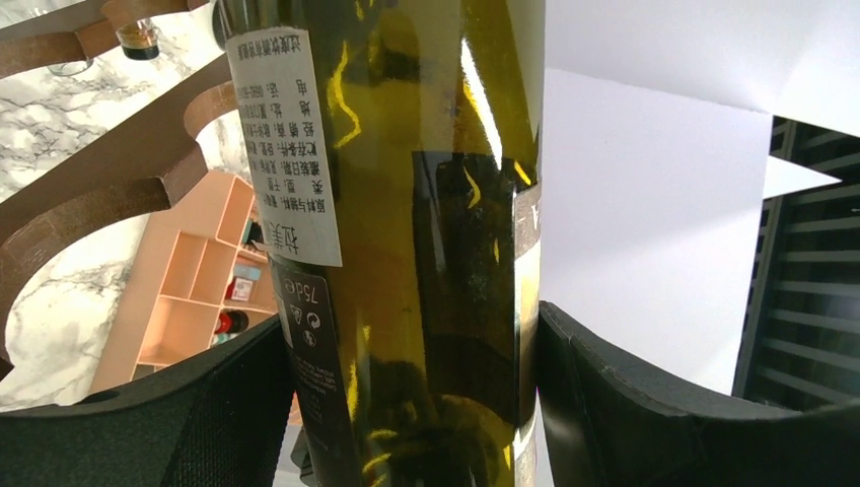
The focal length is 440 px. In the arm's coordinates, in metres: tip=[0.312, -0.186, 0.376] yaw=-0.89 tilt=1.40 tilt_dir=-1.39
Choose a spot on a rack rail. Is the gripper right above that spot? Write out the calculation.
Rack rail: pixel (101, 203)
Where the gripper would land: (88, 241)
Gap right in the image ≈ 0.013 m
Gap up in the image ≈ 0.005 m
Image right, in the arm's axes = (cos(yaw), sin(yaw)) = (cos(-0.89), sin(-0.89)) = (0.629, -0.777)
Image up, in the arm's axes = (-sin(yaw), cos(yaw)) = (0.777, 0.629)
Move = gap right × image right + gap up × image up = 0.013 × (0.629, -0.777) + 0.005 × (0.777, 0.629) = (0.012, -0.007) m
Target = tip + move = (0.312, -0.186) + (0.012, -0.007) = (0.324, -0.193) m
Length of the move = √(0.012² + (-0.007)²) = 0.014 m
Lined up (within 0.02 m)? 0.014 < 0.02, so yes
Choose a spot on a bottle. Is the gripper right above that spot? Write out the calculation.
Bottle: pixel (426, 254)
Where the gripper would land: (88, 241)
Gap right in the image ≈ 0.005 m
Gap up in the image ≈ 0.067 m (as if seen from straight overhead; perspective puts the point's pixel below the landing spot)
Image right, in the arm's axes = (cos(yaw), sin(yaw)) = (cos(-0.89), sin(-0.89)) = (0.629, -0.777)
Image up, in the arm's axes = (-sin(yaw), cos(yaw)) = (0.777, 0.629)
Move = gap right × image right + gap up × image up = 0.005 × (0.629, -0.777) + 0.067 × (0.777, 0.629) = (0.055, 0.038) m
Target = tip + move = (0.312, -0.186) + (0.055, 0.038) = (0.367, -0.148) m
Length of the move = √(0.055² + 0.038²) = 0.067 m
Lined up (within 0.02 m)? 0.067 ≥ 0.02, so no
